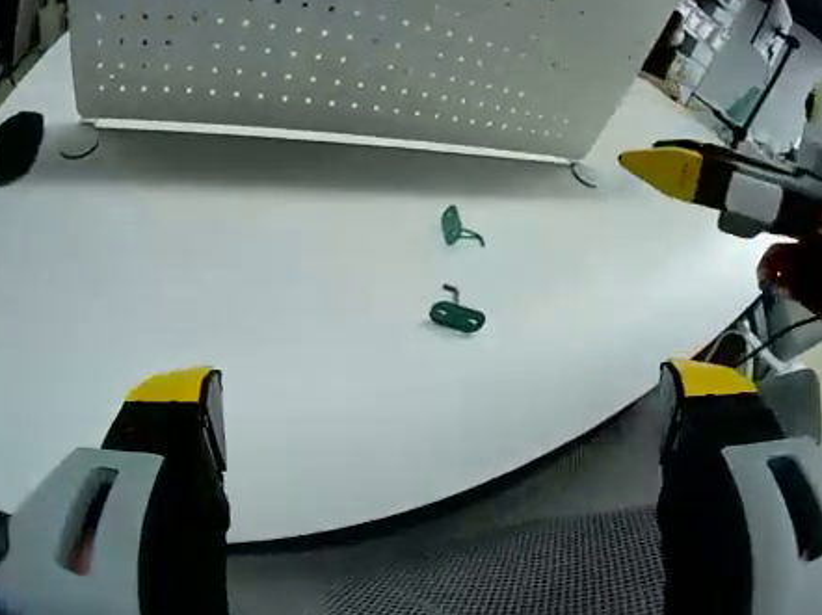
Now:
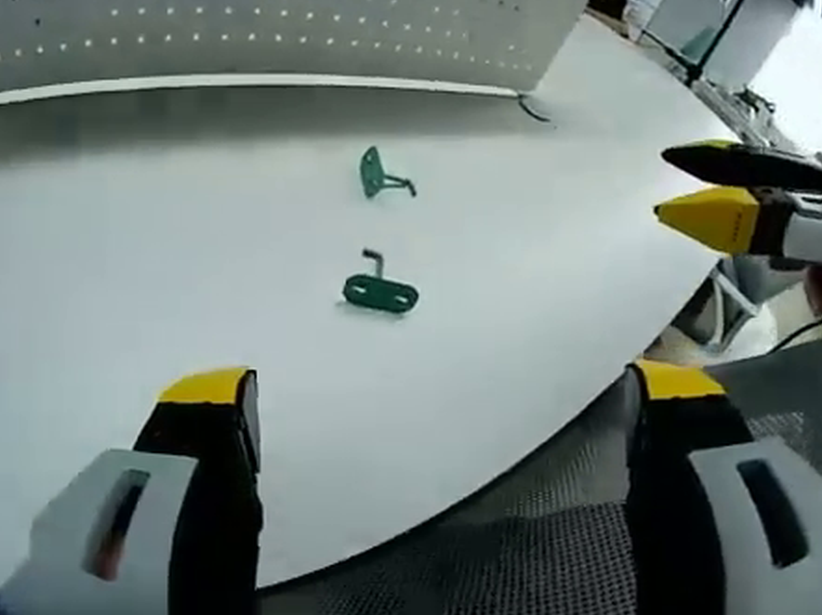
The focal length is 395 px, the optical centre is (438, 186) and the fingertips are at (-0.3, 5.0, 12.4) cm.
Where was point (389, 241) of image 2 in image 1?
[463, 279]
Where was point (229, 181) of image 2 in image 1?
[333, 222]
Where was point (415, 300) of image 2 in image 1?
[483, 322]
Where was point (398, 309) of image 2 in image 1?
[470, 329]
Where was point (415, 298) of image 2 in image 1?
[483, 320]
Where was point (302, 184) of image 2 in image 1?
[394, 231]
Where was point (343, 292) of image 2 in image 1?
[429, 314]
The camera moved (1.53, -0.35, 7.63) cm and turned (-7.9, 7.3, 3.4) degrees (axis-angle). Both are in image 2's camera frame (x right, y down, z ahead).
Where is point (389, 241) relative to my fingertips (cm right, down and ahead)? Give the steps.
Match in image 1: (463, 279)
Lens distortion: too large to triangulate
Depth by eye ≈ 27.5 cm
Right of the camera = (x - centre x) × depth / focal length = (389 - 438) × 27.5 / 395 = -3.4 cm
Down from the camera = (y - centre y) × depth / focal length = (241 - 186) × 27.5 / 395 = 3.8 cm
Offset = (right, down, depth) - fingertips = (-3.4, 3.8, 27.5) - (-0.3, 5.0, 12.4) = (-3.1, -1.2, 15.1) cm
Between the fingers? no
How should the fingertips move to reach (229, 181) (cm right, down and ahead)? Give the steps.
Match in image 1: (333, 222)
Lens distortion: too large to triangulate
Depth by eye ≈ 25.4 cm
Right of the camera ≈ -14.9 cm
Down from the camera ≈ -0.4 cm
Offset = (right, down, depth) - fingertips = (-14.9, -0.4, 25.4) - (-0.3, 5.0, 12.4) = (-14.6, -5.4, 13.0) cm
Between the fingers? no
